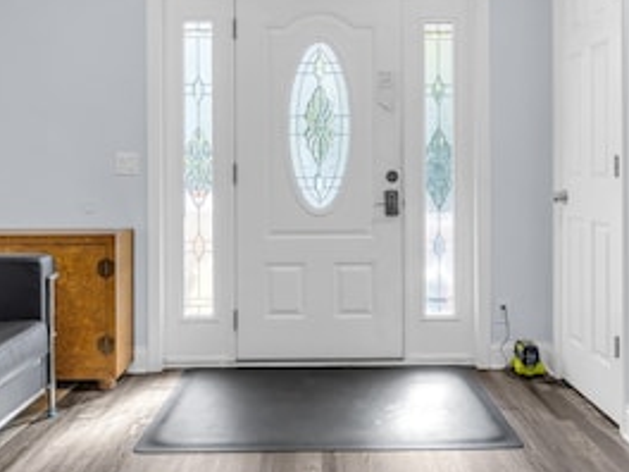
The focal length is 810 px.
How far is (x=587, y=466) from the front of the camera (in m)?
3.09

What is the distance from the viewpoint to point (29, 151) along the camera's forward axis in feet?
14.6

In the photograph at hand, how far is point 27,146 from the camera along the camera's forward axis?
445 centimetres

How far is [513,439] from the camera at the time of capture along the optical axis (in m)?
3.36

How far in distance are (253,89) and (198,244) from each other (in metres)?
0.92

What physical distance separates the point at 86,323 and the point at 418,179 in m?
1.91

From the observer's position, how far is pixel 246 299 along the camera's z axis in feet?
15.0

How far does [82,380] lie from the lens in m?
4.16

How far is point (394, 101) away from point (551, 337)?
5.13 feet

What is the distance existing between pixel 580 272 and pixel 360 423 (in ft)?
4.35

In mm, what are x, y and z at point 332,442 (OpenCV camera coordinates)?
(75, 827, 3345)

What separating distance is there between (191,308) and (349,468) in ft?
5.86

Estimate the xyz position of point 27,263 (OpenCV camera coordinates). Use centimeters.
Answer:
(-122, 11, 349)

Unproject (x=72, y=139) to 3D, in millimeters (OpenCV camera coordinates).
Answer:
(-1326, -537, 4434)

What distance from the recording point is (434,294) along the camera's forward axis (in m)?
4.59

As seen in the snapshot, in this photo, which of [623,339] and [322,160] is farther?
[322,160]

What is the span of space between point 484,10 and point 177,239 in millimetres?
2132

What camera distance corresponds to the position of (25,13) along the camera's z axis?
4.39 meters

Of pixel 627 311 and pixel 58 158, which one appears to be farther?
pixel 58 158

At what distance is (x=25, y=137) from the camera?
4.45 metres

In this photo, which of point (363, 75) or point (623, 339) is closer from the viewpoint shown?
point (623, 339)
